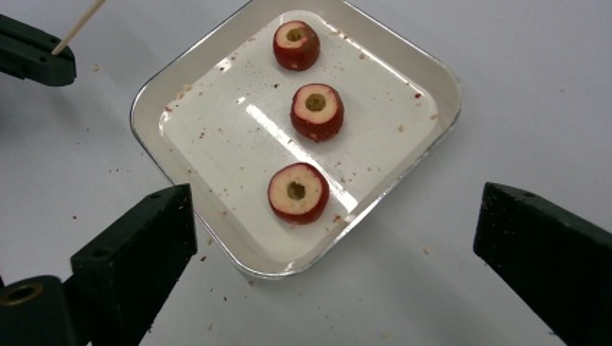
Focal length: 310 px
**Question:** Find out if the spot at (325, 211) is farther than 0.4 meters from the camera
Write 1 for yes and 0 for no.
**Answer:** 0

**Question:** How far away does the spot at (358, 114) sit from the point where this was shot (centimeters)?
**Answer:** About 18.3 centimeters

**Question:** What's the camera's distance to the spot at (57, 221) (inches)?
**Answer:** About 7.4 inches

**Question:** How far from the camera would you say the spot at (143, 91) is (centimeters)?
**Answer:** About 19.1 centimeters

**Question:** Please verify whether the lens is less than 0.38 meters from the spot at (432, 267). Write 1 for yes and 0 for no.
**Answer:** 1

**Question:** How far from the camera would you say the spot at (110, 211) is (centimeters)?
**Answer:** About 18.6 centimeters

